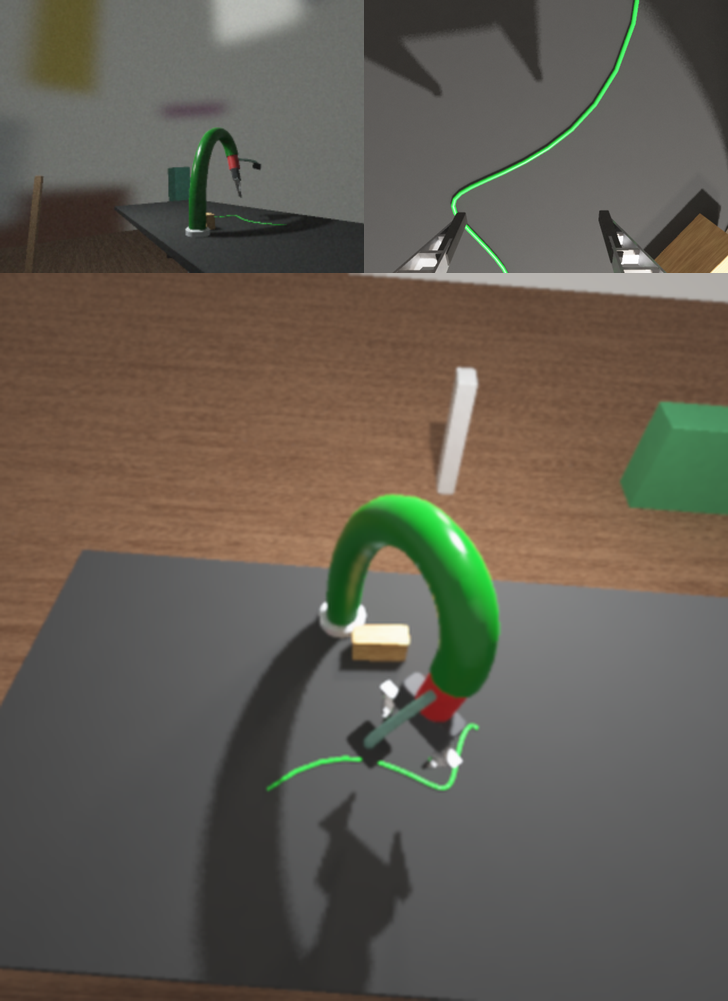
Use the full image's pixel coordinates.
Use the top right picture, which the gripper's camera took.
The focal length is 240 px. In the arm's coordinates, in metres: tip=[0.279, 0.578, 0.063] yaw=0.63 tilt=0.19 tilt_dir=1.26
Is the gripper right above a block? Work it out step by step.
Block: pixel (705, 260)
Where the gripper would land: (522, 158)
Error right in the picture ≈ 0.195 m
Error up in the picture ≈ -0.119 m
Picture right, in the arm's axes = (cos(yaw), sin(yaw)) = (cos(0.63), sin(0.63)) = (0.808, 0.589)
Picture up, in the arm's axes = (-sin(yaw), cos(yaw)) = (-0.589, 0.808)
Move = error right · picture right + error up · picture up = 0.195 · (0.808, 0.589) + (-0.119) · (-0.589, 0.808) = (0.228, 0.019) m
Target = tip + move = (0.279, 0.578) + (0.228, 0.019) = (0.507, 0.597) m
Length of the move = √(0.228² + 0.019²) = 0.229 m
Lined up (within 0.02 m)? 0.229 ≥ 0.02, so no
